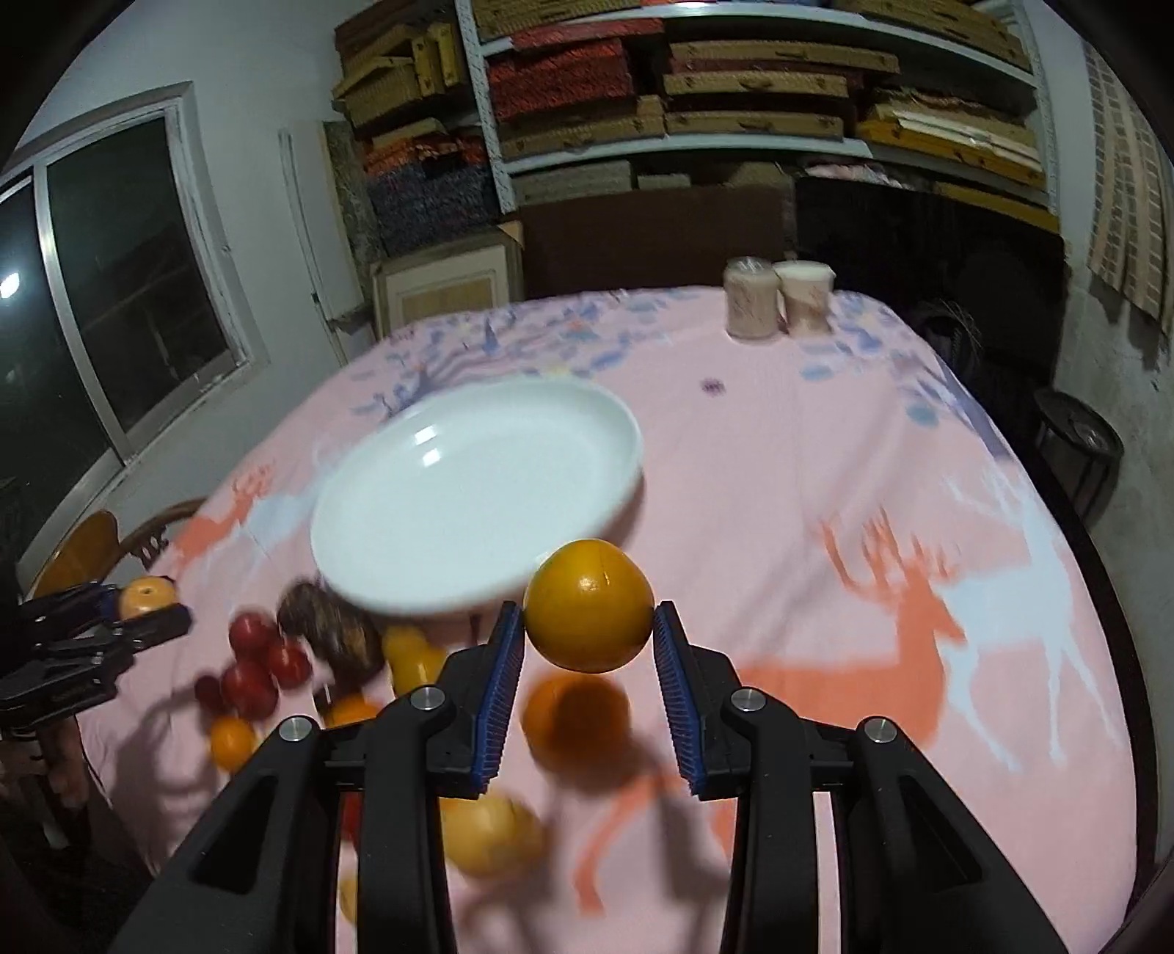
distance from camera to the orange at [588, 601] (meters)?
0.106m
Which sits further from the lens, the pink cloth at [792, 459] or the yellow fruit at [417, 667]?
the pink cloth
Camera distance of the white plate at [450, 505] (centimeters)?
33.5cm
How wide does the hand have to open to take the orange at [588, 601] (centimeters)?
3.3cm
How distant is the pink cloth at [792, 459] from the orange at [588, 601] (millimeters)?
265mm
